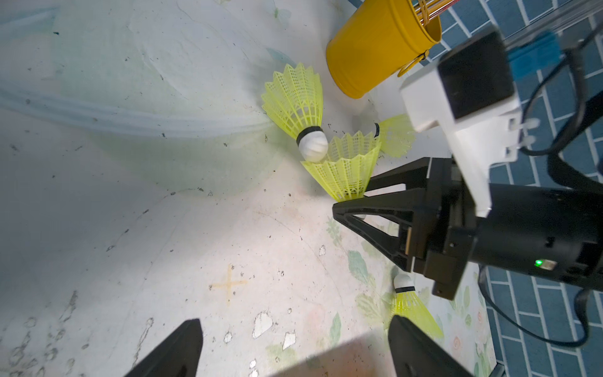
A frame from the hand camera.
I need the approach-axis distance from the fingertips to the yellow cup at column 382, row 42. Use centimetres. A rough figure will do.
Roughly 25 centimetres ahead of the tips.

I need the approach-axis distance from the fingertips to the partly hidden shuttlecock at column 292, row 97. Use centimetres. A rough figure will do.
Roughly 17 centimetres ahead of the tips.

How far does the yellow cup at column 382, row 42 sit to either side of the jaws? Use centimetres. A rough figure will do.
From here, 11 centimetres right.

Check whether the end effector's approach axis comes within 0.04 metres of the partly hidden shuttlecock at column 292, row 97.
No.

